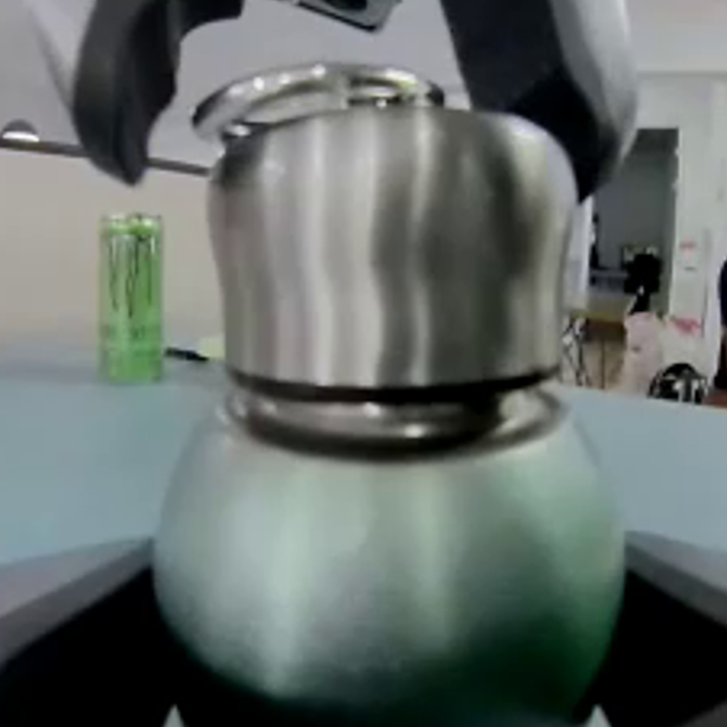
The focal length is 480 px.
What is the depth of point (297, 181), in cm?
6.2
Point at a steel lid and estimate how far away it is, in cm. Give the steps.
Location: (397, 255)
Opposite edges: (392, 104), (392, 403)
Size in the image = 403 − 104 = 299 px
Real size ≈ 4.0 cm
Distance from the camera = focal length × real size ÷ size in the image = 480 × 4.0 ÷ 299 = 6.4 cm
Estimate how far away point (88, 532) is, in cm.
18.0
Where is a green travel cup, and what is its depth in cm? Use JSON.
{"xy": [384, 583], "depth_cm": 6.0}
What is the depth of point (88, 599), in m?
0.072
